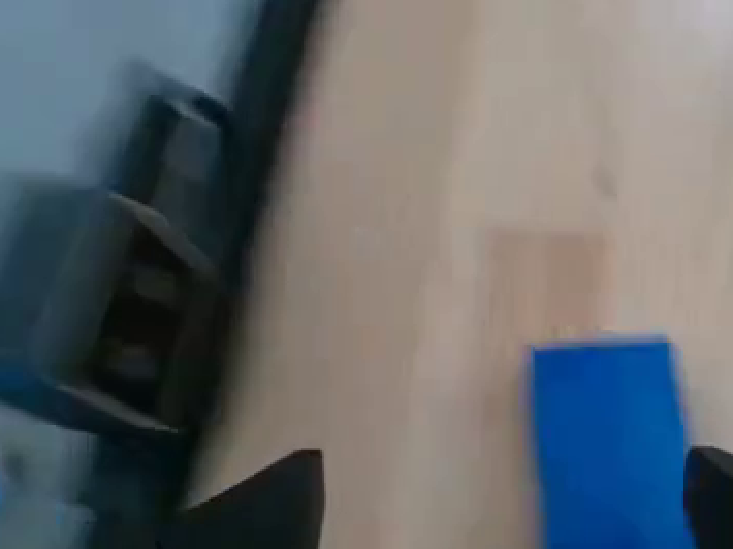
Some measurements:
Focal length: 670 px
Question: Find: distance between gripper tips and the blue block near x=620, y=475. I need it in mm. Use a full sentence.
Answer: From the fingertips, the distance to the blue block near x=620, y=475 comes to 53 mm.

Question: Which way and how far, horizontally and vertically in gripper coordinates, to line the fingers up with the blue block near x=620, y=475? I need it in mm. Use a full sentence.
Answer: The sideways and vertical offset from the gripper's axis to the blue block near x=620, y=475 is 28 mm to the right and 22 mm down.

